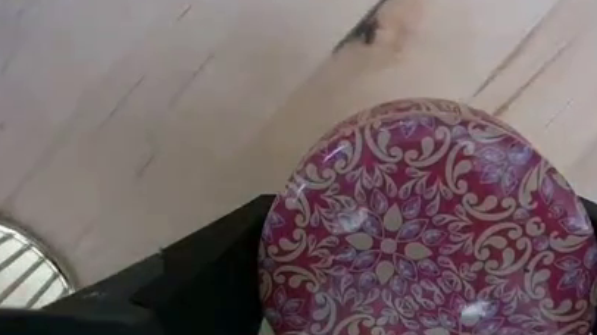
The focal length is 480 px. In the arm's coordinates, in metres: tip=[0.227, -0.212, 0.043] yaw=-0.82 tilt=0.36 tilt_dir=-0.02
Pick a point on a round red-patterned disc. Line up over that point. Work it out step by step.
Round red-patterned disc: pixel (430, 257)
Spot straight below the gripper: (404, 213)
Gap right in the picture ≈ -0.006 m, ignoring height (the point only appears right of the landing spot because of the viewpoint)
Gap up in the picture ≈ 0.000 m
Picture right, in the arm's axes = (cos(yaw), sin(yaw)) = (cos(-0.82), sin(-0.82)) = (0.682, -0.731)
Picture up, in the arm's axes = (-sin(yaw), cos(yaw)) = (0.731, 0.682)
Move = gap right · picture right + gap up · picture up = -0.006 · (0.682, -0.731) + 0.000 · (0.731, 0.682) = (-0.004, 0.004) m
New position = tip + move = (0.227, -0.212) + (-0.004, 0.004) = (0.223, -0.208) m
Distance to move = √((-0.004)² + 0.004²) = 0.006 m
Lined up to begin with (within 0.02 m)? 0.006 < 0.02, so yes
